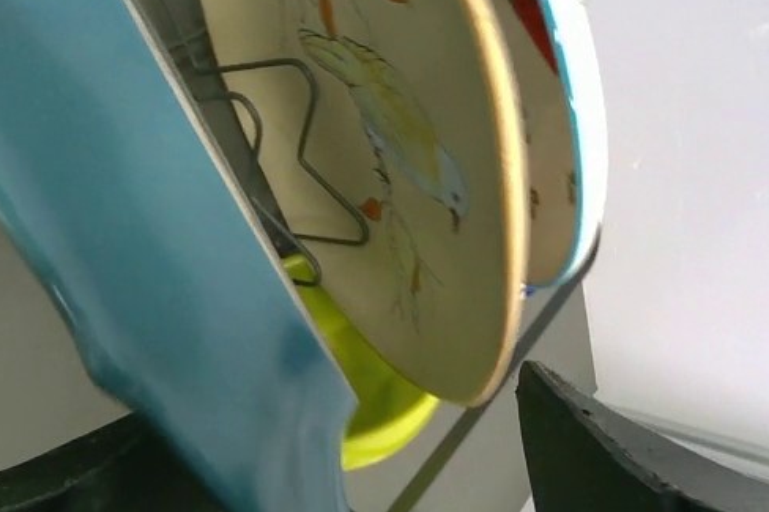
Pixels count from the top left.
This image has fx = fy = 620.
(1) If someone blew on the teal scalloped plate at (96, 222) from the side facing away from the middle of the photo, which way would it drift in the image, right or left?
Solution: right
(2) Gust hitting the white plate at (552, 82) on its outward-facing side: would it move left or right in the photo?
Solution: left
